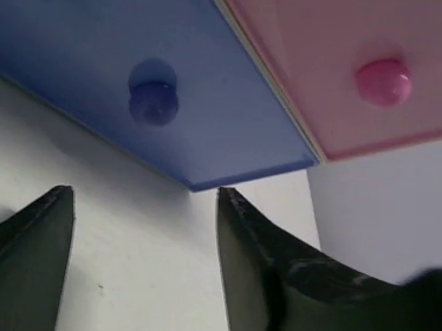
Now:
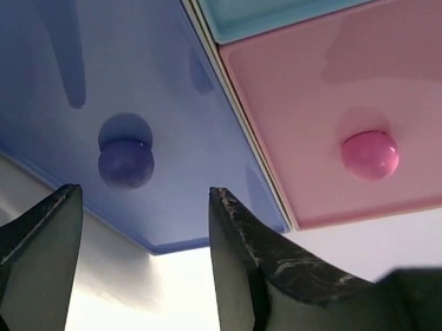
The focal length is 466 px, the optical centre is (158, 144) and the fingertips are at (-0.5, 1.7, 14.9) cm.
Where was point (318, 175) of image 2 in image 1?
[338, 107]
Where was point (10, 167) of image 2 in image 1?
[55, 115]
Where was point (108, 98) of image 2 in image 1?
[131, 44]
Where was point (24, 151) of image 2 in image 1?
[65, 99]
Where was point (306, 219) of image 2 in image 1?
[334, 151]
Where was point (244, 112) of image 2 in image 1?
[256, 51]
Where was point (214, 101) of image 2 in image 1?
[230, 41]
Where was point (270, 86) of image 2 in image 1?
[276, 24]
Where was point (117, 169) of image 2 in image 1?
[145, 111]
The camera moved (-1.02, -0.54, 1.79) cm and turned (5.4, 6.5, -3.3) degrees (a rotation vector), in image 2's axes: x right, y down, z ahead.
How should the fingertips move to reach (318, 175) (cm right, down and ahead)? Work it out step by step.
Match in image 1: (338, 107)
Lens distortion: small
With the camera's turn undone = (338, 107) rotated by (-5.4, -6.5, 3.3) degrees = (280, 160)
Parallax in x = 280 - 318 = -38 px
Pixels from centre = 280 - 158 = 122 px
Depth = (focal length * move right - pixels from centre * move ahead) / parallax = (466 * (-1.02) - 122 * 1.79) / (-38) = (-475.32 - 218.38) / (-38) = -693.7 / (-38) = 18.3 cm
Right of the camera = (x - centre x) * depth / focal length = (318 - 158) * 18.3 / 466 = 6.3 cm
Down from the camera = (y - centre y) * depth / focal length = (175 - 144) * 18.3 / 466 = 1.2 cm
Offset = (right, down, depth) - fingertips = (6.3, 1.2, 18.3) - (-0.5, 1.7, 14.9) = (6.8, -0.5, 3.4) cm
Between the fingers? no
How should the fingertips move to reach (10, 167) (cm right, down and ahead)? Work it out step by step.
Match in image 1: (55, 115)
Lens distortion: small
With the camera's turn undone = (55, 115) rotated by (-5.4, -6.5, 3.3) degrees = (-1, 151)
Parallax in y = 151 - 167 = -16 px
Pixels from centre = 151 - 144 = 7 px
Depth = (focal length * move down - pixels from centre * move ahead) / parallax = (466 * (-0.54) - 7 * 1.79) / (-16) = (-251.64 - 12.53) / (-16) = -264.17 / (-16) = 16.5 cm
Right of the camera = (x - centre x) * depth / focal length = (10 - 158) * 16.5 / 466 = -5.2 cm
Down from the camera = (y - centre y) * depth / focal length = (167 - 144) * 16.5 / 466 = 0.8 cm
Offset = (right, down, depth) - fingertips = (-5.2, 0.8, 16.5) - (-0.5, 1.7, 14.9) = (-4.7, -0.9, 1.6) cm
Between the fingers? no
